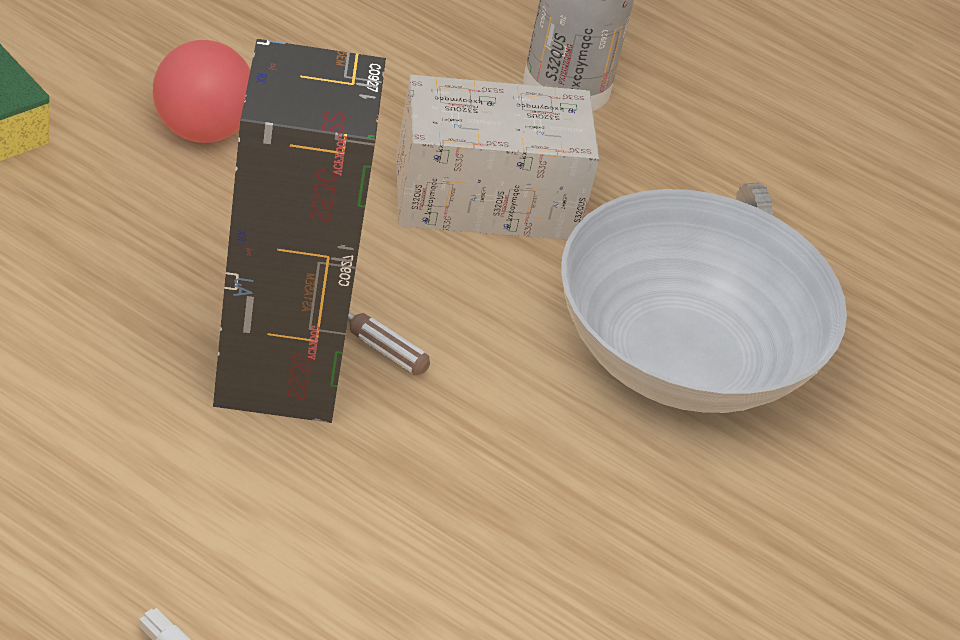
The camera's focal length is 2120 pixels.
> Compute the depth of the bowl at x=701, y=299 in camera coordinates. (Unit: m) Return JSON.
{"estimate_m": 1.4}
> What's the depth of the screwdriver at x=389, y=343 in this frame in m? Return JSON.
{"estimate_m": 1.3}
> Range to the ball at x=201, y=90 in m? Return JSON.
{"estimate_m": 1.4}
